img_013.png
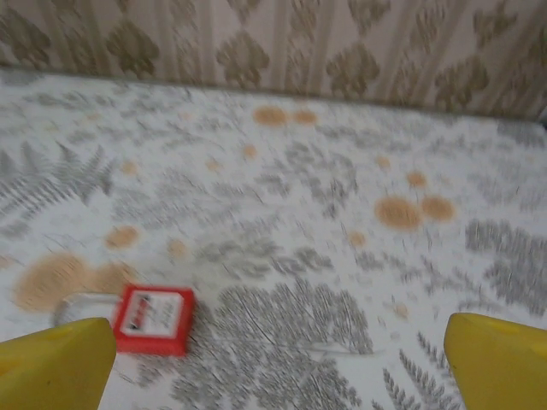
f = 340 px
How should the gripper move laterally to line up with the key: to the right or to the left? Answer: left
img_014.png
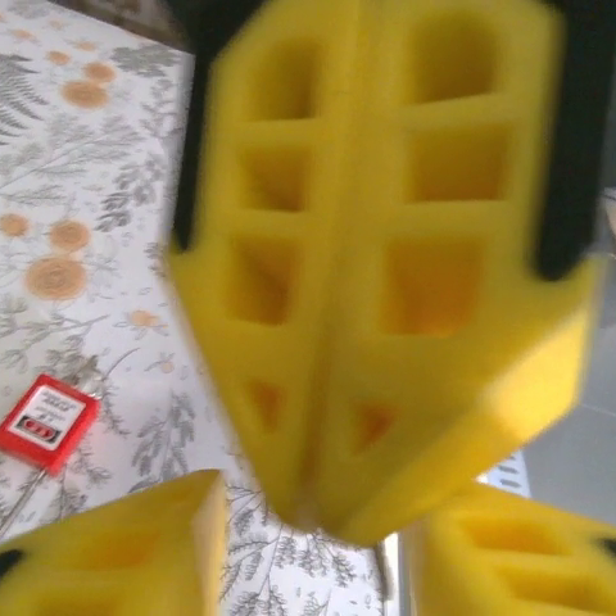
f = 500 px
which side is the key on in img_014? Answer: left
